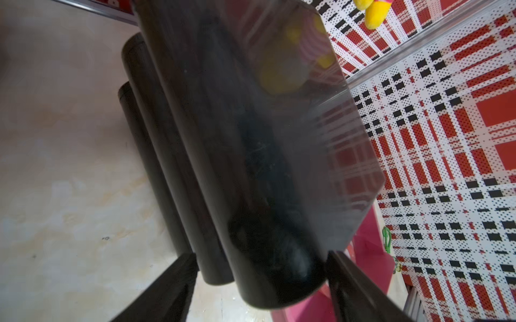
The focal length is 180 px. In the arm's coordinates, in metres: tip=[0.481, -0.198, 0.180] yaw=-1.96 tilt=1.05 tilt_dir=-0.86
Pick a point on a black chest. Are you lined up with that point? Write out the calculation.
Black chest: at (224, 111)
Going straight down, the gripper lands at: (259, 261)
Error right in the picture ≈ -0.032 m
Error up in the picture ≈ 0.068 m
Picture right, in the arm's axes = (cos(yaw), sin(yaw)) = (cos(-1.96), sin(-1.96)) = (-0.379, -0.925)
Picture up, in the arm's axes = (-sin(yaw), cos(yaw)) = (0.925, -0.379)
Move = error right * picture right + error up * picture up = -0.032 * (-0.379, -0.925) + 0.068 * (0.925, -0.379) = (0.075, 0.004) m
Target = tip + move = (0.481, -0.198) + (0.075, 0.004) = (0.556, -0.194) m
Length of the move = sqrt(0.075^2 + 0.004^2) = 0.075 m
Lined up (within 0.02 m)? 0.075 >= 0.02, so no
